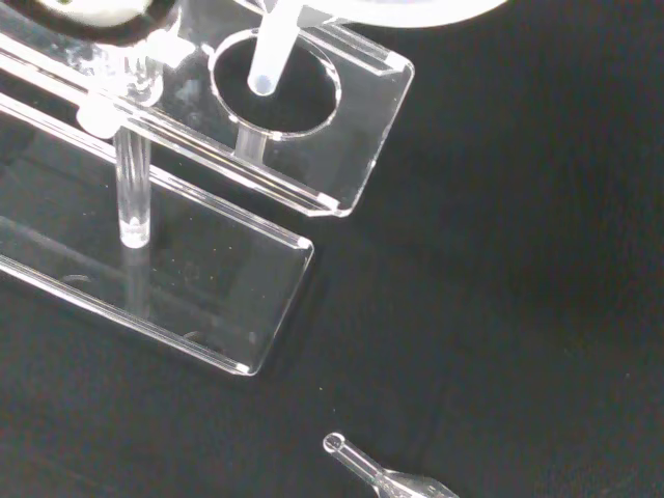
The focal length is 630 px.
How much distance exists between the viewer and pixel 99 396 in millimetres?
336

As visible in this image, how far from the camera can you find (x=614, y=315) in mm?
444

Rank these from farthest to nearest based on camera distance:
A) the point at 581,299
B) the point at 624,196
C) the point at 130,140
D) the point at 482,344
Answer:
the point at 624,196
the point at 581,299
the point at 482,344
the point at 130,140

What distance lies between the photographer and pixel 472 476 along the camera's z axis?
370 mm

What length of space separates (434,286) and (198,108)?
0.25 metres

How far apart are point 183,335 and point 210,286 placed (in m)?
0.03

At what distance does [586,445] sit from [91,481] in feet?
0.95

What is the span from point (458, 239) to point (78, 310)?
245mm

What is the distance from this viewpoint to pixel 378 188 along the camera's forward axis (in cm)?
43.8

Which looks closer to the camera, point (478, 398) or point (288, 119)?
point (288, 119)

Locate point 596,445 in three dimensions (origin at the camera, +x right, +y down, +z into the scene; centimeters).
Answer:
(16.3, 12.2, 39.9)

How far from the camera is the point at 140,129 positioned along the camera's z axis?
0.21 meters

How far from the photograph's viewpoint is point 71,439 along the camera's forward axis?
0.33 m

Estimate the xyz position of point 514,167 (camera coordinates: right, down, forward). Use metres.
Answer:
(0.134, -0.062, 0.478)

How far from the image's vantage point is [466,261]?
0.43 metres

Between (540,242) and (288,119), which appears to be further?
(540,242)

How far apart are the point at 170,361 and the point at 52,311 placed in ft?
0.23

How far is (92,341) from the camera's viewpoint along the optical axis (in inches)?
13.65

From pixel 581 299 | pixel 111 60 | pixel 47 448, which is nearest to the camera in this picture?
pixel 111 60

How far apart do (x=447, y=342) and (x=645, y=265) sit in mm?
178

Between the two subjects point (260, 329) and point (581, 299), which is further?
point (581, 299)

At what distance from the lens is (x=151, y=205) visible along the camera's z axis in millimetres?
387

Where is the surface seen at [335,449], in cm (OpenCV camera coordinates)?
(0.0, 11.2, 35.5)
